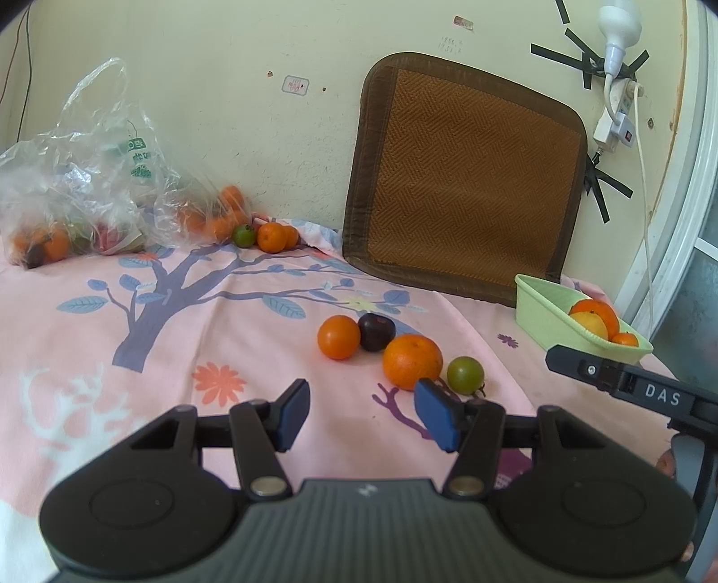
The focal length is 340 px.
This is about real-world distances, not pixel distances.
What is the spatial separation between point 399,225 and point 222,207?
24.5 cm

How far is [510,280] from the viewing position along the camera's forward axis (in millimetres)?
499

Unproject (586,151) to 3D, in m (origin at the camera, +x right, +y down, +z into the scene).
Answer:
(0.373, -0.267, 0.431)

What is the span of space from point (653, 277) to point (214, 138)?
0.878 meters

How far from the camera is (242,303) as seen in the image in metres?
0.259

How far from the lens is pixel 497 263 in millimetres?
499

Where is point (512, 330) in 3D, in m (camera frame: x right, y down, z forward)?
(0.168, 0.026, 0.360)

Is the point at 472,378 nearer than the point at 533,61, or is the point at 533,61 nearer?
the point at 472,378

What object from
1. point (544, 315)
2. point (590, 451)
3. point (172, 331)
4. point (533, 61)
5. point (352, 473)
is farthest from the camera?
point (533, 61)

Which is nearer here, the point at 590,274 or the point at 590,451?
the point at 590,451

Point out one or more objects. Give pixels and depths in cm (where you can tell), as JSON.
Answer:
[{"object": "pink floral cloth", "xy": [269, 381], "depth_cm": 19.1}, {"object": "green fruit", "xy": [242, 236], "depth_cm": 36.9}, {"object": "small orange", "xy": [339, 337], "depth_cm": 22.3}, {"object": "green-brown fruit", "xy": [466, 375], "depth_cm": 22.4}, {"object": "plastic bag", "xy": [81, 180]}, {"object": "dark plum", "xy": [376, 332], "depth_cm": 24.0}]

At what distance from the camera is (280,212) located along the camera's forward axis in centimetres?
45.1

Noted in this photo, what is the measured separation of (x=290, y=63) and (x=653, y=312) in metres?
0.800

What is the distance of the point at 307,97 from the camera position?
37.5cm

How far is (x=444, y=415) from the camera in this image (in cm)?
10.5

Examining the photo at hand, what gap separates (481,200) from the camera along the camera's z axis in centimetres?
45.3

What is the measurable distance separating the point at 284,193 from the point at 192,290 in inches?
9.32

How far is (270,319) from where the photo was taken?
0.250 meters
